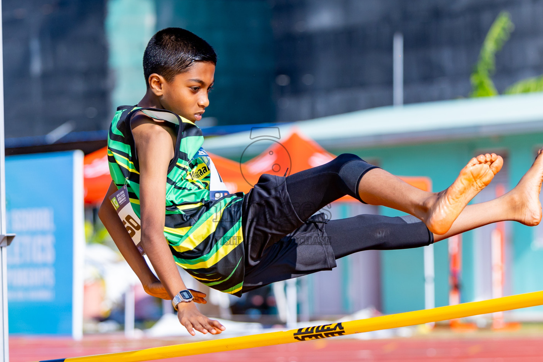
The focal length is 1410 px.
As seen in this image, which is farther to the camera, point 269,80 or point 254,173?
point 269,80

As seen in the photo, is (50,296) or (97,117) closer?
(50,296)

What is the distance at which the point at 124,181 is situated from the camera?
4.83m

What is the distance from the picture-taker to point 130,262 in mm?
5296

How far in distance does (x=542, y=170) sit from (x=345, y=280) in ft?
44.1

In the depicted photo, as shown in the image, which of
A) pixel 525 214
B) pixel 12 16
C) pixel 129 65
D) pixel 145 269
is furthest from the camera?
pixel 129 65

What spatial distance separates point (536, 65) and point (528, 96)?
24.9 feet

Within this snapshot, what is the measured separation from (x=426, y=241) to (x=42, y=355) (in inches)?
370

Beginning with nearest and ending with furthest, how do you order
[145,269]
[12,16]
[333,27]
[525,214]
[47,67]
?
[525,214] → [145,269] → [12,16] → [47,67] → [333,27]

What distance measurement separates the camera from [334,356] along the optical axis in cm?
1292

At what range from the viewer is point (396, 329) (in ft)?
52.7

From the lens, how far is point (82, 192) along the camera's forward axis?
14485mm

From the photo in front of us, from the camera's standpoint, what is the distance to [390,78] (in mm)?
28194

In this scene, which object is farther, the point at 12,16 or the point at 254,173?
the point at 12,16

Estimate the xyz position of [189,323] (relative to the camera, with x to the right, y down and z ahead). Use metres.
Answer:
(-0.25, 0.43, 4.22)

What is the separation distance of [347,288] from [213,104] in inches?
428

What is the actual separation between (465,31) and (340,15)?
260cm

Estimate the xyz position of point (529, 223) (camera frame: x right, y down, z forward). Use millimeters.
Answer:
(783, 129, 4284)

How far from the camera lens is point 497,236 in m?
15.2

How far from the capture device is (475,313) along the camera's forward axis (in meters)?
3.89

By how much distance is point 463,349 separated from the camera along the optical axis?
1320 centimetres

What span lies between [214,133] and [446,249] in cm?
637

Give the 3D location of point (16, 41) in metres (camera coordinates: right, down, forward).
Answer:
(-2.16, -1.18, 11.92)
